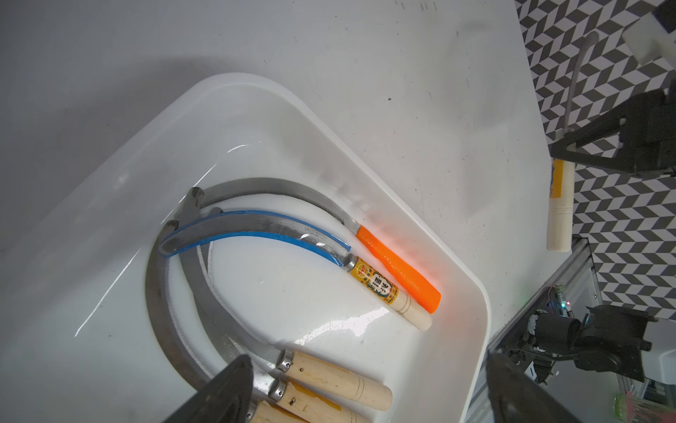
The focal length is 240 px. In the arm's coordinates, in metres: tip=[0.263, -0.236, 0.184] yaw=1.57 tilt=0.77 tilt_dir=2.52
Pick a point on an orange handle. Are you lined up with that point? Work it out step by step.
Orange handle: at (414, 282)
Going straight down, the gripper lands at: (277, 298)
Gap right in the image: about 0.157 m
Gap up in the image: about 0.009 m
Image right, in the arm's axes = (cos(yaw), sin(yaw)) = (cos(1.57), sin(1.57)) = (0.001, 1.000)
Image up, in the arm's axes = (-sin(yaw), cos(yaw)) = (-1.000, 0.001)
Move = gap right * image right + gap up * image up = 0.157 * (0.001, 1.000) + 0.009 * (-1.000, 0.001) = (-0.009, 0.157) m
Target = tip + move = (0.263, -0.236) + (-0.009, 0.157) = (0.254, -0.079) m
Distance to move = sqrt((-0.009)^2 + 0.157^2) = 0.157 m
Lined up (within 0.02 m)? 0.157 >= 0.02, so no
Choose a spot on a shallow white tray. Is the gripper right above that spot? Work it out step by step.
Shallow white tray: at (238, 128)
Going straight down, the gripper lands at: (277, 298)
Gap right in the image: about -0.044 m
Gap up in the image: about 0.140 m
Image right, in the arm's axes = (cos(yaw), sin(yaw)) = (cos(1.57), sin(1.57)) = (0.001, 1.000)
Image up, in the arm's axes = (-sin(yaw), cos(yaw)) = (-1.000, 0.001)
Move = gap right * image right + gap up * image up = -0.044 * (0.001, 1.000) + 0.140 * (-1.000, 0.001) = (-0.140, -0.044) m
Target = tip + move = (0.263, -0.236) + (-0.140, -0.044) = (0.123, -0.280) m
Distance to move = sqrt((-0.140)^2 + (-0.044)^2) = 0.147 m
Lined up (within 0.02 m)? 0.147 >= 0.02, so no
